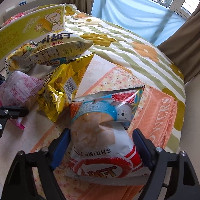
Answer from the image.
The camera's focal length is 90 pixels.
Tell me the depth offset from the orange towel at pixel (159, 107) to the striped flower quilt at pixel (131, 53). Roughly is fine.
39 cm more distance.
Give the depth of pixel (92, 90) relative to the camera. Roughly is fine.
Depth: 17 cm.
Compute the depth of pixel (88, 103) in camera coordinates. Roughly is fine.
It's roughly 9 cm from the lens.
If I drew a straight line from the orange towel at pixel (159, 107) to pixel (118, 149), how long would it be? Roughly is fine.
Estimated: 16 cm.
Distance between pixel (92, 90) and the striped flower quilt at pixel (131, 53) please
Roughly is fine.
They're about 55 cm apart.
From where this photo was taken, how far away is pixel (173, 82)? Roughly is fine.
Approximately 53 cm.
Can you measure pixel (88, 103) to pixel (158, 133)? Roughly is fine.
Around 13 cm, point to point.
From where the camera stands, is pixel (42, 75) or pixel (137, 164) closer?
Pixel (137, 164) is nearer the lens.
